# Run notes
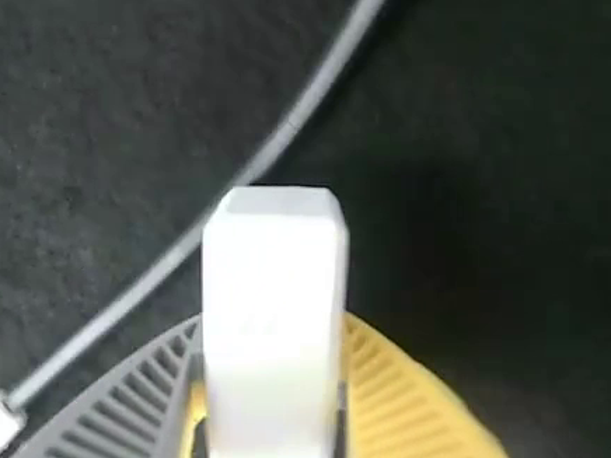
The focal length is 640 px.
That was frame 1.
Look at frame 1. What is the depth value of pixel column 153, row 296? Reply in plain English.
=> 13.8 cm, roughly.
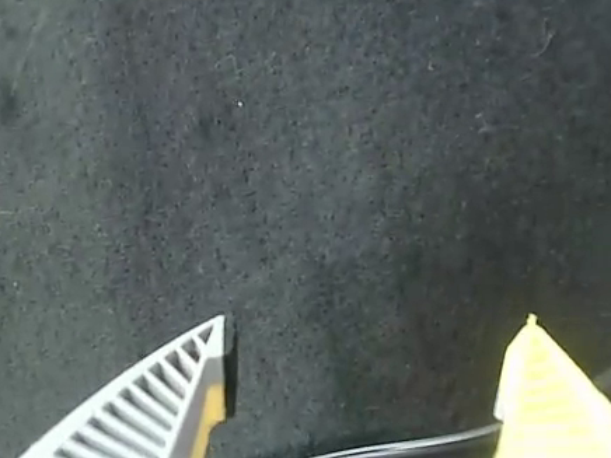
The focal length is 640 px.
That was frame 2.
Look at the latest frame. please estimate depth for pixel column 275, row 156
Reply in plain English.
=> Around 15.1 cm.
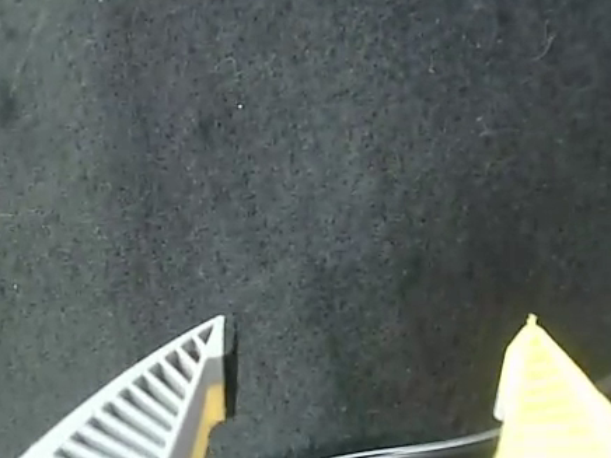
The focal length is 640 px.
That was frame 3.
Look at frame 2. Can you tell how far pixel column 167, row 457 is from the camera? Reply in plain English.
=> Pixel column 167, row 457 sits about 9.0 cm away.
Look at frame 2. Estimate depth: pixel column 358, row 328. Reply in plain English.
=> Estimated at 14.5 cm.
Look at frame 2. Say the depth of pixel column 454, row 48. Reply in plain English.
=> Roughly 14.3 cm from the viewpoint.
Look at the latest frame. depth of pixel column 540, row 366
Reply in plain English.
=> That's 11.2 cm.
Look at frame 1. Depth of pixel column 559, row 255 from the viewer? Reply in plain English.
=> 11.6 cm.
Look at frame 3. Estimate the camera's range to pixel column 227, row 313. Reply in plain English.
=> It's roughly 15.2 cm from the lens.
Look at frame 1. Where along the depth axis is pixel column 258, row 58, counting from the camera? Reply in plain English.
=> Looks like 12.3 cm.
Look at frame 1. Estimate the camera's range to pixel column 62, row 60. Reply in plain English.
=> Roughly 13.4 cm from the viewpoint.
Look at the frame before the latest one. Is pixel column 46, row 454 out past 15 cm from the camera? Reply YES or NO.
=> NO
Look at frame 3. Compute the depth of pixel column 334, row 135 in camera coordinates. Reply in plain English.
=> About 14.8 cm from the camera.
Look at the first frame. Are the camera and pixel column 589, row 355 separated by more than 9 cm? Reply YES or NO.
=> YES
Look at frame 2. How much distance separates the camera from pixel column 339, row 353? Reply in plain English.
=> About 14.6 cm from the camera.
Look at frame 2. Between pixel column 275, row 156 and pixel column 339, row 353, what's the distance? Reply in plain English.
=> 4.8 cm or so.
